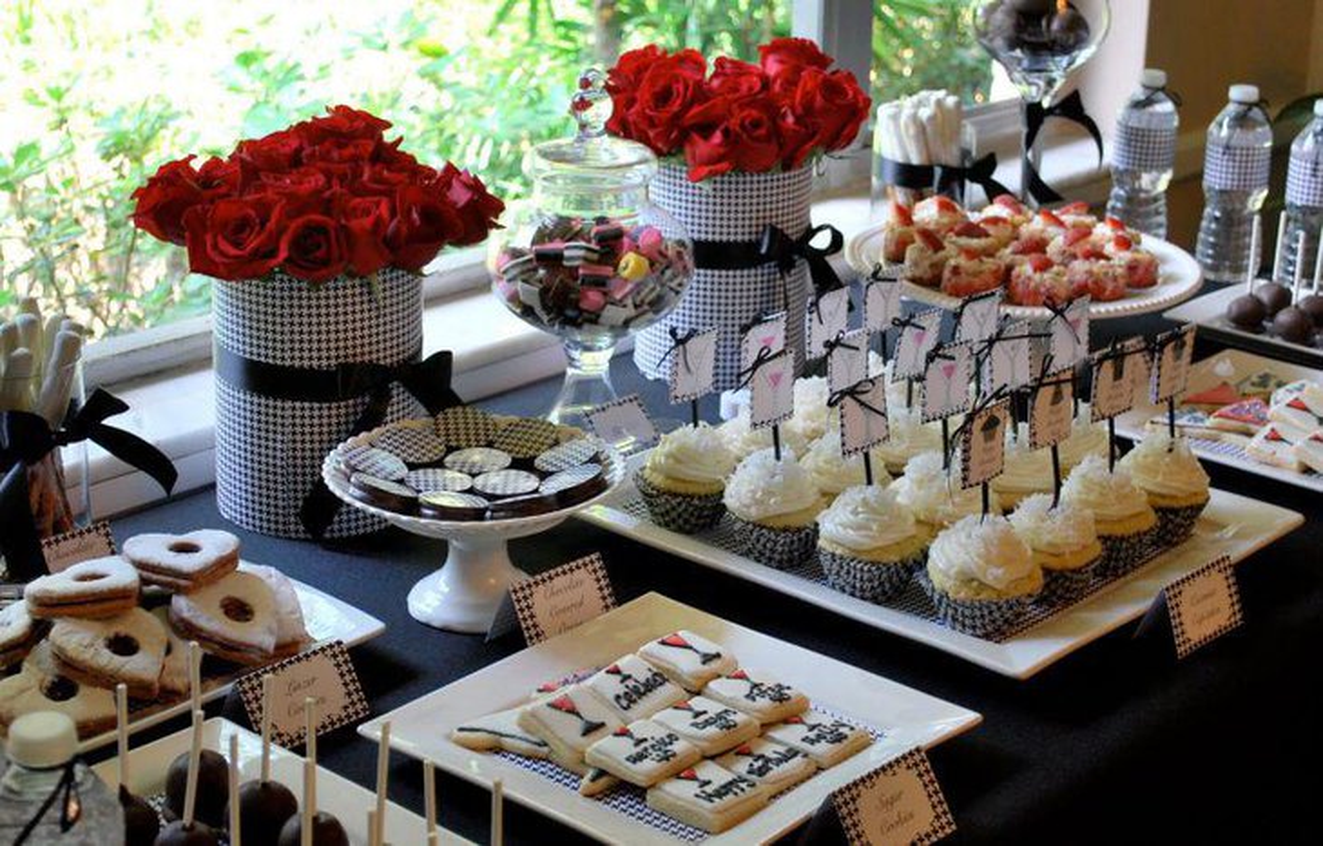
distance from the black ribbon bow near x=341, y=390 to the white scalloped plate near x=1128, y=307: 0.8 m
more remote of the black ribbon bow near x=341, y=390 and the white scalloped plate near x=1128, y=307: the white scalloped plate
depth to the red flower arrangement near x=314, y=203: 2.1 m
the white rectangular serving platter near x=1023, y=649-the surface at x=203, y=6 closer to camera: the white rectangular serving platter near x=1023, y=649
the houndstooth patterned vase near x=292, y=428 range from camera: 2.2 m
